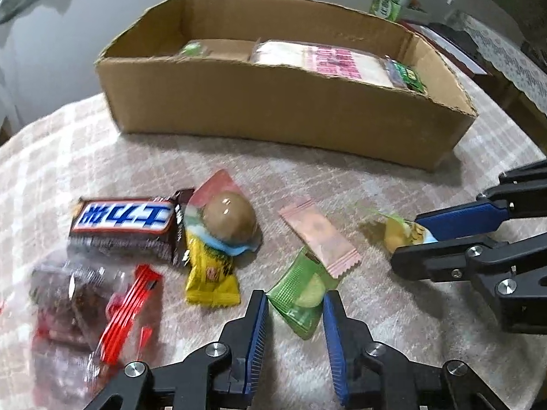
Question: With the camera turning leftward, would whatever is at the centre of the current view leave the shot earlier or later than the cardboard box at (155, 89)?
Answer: earlier

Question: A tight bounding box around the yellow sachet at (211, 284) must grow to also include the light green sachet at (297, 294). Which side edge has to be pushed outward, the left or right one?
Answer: right

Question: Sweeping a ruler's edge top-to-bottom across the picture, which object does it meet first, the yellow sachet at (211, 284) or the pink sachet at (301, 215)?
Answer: the pink sachet

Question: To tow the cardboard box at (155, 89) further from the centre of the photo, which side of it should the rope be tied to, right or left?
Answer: left

